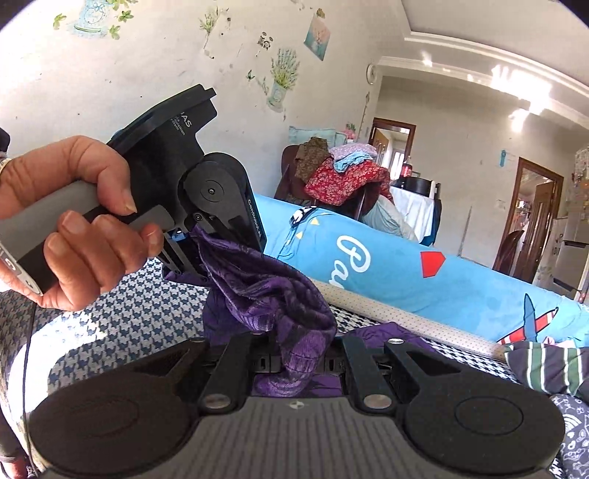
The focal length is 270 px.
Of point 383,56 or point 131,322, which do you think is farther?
point 383,56

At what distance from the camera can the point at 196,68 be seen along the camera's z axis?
1000mm

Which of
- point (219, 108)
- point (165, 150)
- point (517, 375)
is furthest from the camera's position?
point (219, 108)

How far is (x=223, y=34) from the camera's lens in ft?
3.294

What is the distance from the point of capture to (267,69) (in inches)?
53.48

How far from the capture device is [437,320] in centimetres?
50.9

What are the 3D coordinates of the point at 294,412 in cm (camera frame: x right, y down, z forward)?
(0.0, 3.4, 5.4)

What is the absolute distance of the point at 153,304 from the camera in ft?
1.309

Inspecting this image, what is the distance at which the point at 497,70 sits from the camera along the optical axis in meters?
1.907

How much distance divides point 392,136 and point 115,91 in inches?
165.85

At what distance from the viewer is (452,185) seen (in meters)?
3.475

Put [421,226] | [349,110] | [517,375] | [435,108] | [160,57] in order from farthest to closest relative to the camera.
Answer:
[435,108], [349,110], [421,226], [160,57], [517,375]

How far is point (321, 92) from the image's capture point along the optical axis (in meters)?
1.898

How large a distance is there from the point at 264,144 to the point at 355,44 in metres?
1.602

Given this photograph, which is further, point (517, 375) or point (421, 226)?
point (421, 226)

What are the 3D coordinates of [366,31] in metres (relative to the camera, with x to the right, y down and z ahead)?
(0.721, -2.301, 2.040)

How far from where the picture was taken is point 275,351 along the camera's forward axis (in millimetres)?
98

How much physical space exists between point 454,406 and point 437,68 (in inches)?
139.82

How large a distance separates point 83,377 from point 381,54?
367.5 cm

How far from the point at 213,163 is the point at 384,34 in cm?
315.5

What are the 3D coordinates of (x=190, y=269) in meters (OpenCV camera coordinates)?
(-0.093, 0.012, 0.230)

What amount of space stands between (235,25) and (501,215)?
400.0 cm

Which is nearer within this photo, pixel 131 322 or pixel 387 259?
pixel 131 322
